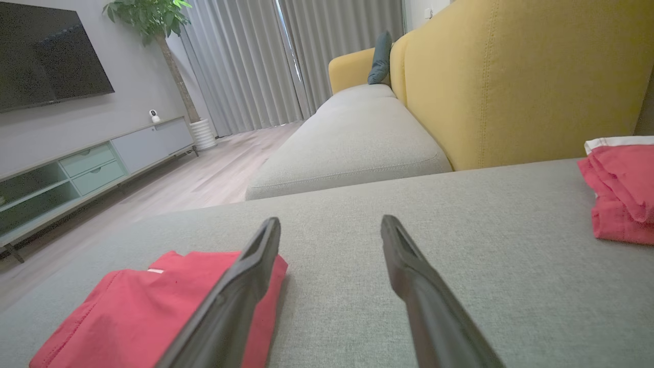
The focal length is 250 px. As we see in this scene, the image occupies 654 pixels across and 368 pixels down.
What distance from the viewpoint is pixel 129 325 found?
0.675ft

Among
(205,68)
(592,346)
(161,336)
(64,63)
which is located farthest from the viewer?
(205,68)

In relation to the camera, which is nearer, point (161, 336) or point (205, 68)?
point (161, 336)

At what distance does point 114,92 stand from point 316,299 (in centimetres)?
330.7

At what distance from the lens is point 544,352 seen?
0.16 metres

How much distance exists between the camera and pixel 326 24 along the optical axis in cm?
324.8

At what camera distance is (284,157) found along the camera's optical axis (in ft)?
2.59

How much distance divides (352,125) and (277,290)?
78.5 cm

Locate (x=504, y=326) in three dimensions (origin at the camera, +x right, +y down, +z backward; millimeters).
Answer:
(125, 87, -175)

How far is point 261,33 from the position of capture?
3397 mm

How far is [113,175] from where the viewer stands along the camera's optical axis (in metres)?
2.11

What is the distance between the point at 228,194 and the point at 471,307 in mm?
1681

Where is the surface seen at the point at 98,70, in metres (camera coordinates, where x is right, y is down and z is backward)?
(-2.167, -1.268, -2.278)

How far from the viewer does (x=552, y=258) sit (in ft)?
0.70

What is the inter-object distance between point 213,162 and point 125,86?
4.046 ft

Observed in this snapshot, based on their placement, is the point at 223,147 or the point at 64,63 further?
the point at 223,147

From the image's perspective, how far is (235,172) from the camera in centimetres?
212.4

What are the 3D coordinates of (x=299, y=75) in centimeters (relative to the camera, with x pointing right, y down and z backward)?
(-40.6, -184.7, -358.9)

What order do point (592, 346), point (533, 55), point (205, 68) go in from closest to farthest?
point (592, 346)
point (533, 55)
point (205, 68)

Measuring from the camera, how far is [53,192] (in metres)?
1.76

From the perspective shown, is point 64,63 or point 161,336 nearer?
point 161,336

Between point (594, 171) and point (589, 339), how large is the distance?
21.3 centimetres

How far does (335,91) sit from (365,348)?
9.783 feet
